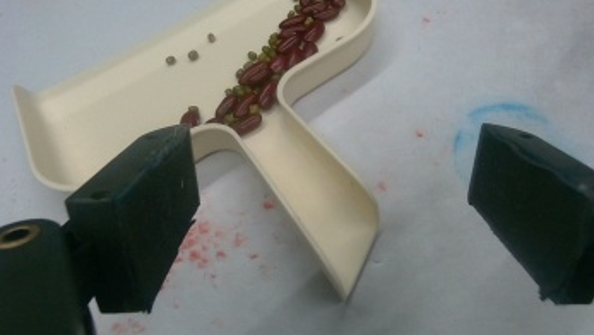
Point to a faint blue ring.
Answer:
[500,120]

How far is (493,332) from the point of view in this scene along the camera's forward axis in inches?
4.42

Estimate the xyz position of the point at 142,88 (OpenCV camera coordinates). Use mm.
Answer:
(-81, -42, 200)

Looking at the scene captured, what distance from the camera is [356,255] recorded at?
0.437 ft

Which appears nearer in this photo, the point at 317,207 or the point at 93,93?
the point at 317,207

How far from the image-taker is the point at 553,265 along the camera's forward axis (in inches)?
2.91

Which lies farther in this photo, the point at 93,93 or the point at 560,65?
the point at 93,93

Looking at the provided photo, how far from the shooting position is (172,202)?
0.090m

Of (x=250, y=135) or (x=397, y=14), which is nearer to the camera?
(x=250, y=135)

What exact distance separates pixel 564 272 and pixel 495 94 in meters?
0.106

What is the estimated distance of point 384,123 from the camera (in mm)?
160

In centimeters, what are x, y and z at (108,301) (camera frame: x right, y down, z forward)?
(-3.8, 2.7, 7.5)

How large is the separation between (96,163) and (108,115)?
0.096ft

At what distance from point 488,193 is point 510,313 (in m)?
0.048

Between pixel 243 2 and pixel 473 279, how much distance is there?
0.633ft

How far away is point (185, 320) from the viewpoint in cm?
13.3

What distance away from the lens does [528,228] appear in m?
0.080

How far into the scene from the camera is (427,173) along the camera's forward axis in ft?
0.474
